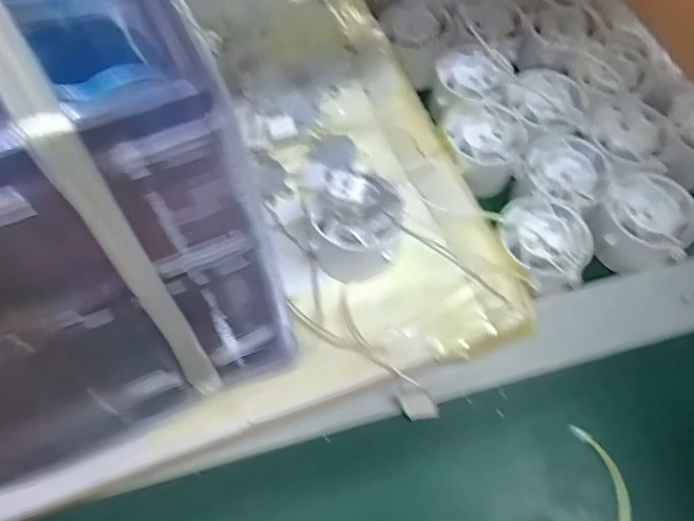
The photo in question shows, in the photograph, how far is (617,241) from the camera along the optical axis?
307 mm

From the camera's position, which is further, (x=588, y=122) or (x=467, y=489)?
(x=467, y=489)

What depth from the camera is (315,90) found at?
0.354 metres

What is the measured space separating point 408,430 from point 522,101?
252 mm

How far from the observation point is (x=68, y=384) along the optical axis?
0.611ft

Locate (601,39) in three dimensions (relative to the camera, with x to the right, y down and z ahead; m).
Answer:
(0.170, -0.147, 0.364)

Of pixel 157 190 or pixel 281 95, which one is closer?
pixel 157 190

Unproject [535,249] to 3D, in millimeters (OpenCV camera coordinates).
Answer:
(103, -6, 297)

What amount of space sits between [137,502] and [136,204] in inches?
11.38

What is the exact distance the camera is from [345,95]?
351 millimetres

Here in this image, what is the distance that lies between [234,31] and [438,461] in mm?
348

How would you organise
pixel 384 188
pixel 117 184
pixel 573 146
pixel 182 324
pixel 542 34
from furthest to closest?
pixel 542 34, pixel 573 146, pixel 384 188, pixel 182 324, pixel 117 184

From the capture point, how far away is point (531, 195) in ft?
1.050

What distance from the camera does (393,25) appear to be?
0.375 meters

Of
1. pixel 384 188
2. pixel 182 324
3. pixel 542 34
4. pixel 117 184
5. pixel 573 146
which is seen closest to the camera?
pixel 117 184

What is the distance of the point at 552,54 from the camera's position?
0.366m

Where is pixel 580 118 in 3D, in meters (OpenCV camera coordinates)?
(0.146, -0.089, 0.341)

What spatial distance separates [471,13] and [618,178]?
6.16 inches

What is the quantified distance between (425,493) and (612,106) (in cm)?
30.0

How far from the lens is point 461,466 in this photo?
409mm

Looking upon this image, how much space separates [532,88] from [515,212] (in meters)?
0.097

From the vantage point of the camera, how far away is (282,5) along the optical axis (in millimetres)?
395

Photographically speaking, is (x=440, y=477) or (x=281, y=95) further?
(x=440, y=477)
